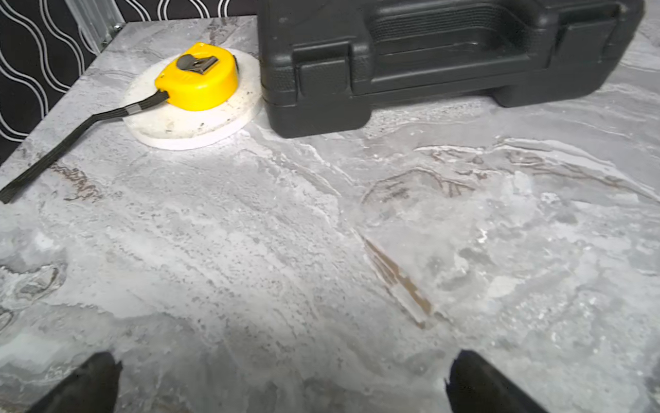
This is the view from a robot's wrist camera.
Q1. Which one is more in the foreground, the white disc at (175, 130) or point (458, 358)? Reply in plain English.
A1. Point (458, 358) is nearer the lens.

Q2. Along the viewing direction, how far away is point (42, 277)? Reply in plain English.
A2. Maybe 175mm.

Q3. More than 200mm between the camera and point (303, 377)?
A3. no

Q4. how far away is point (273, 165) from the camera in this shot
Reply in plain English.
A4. Its depth is about 223mm.

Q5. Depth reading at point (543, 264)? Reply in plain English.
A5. Approximately 181mm.

